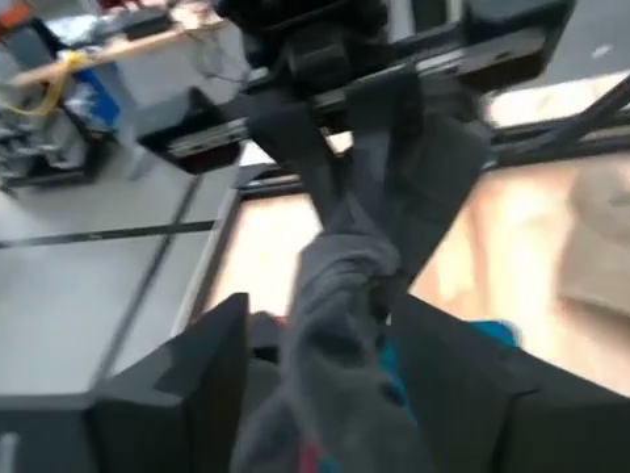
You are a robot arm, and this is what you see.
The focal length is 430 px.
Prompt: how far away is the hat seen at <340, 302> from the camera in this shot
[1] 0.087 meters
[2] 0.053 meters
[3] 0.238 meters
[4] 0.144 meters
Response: [4] 0.144 meters

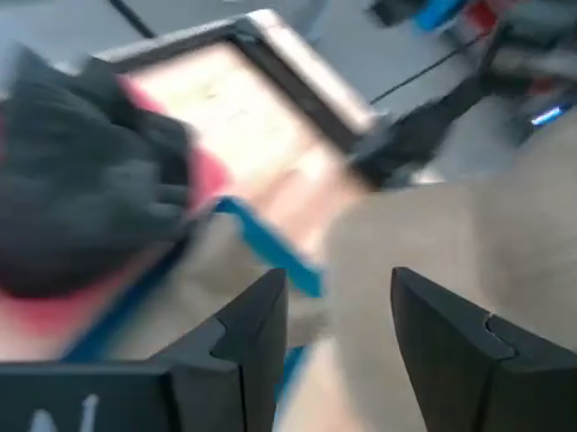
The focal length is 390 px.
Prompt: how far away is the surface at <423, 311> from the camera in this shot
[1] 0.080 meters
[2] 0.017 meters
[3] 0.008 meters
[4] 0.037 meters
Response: [1] 0.080 meters

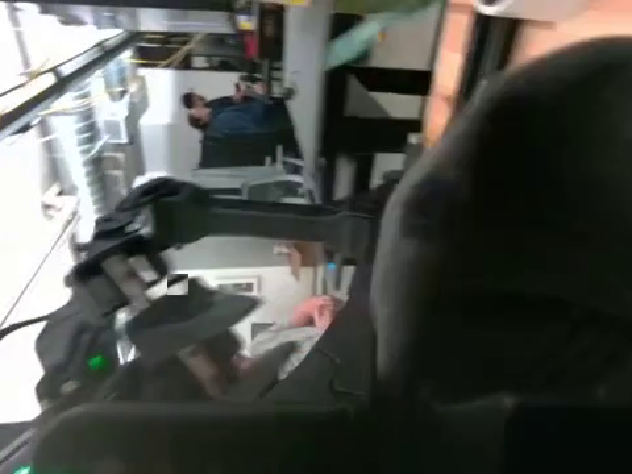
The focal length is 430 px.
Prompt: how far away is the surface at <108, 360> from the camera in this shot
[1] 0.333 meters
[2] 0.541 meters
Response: [1] 0.333 meters

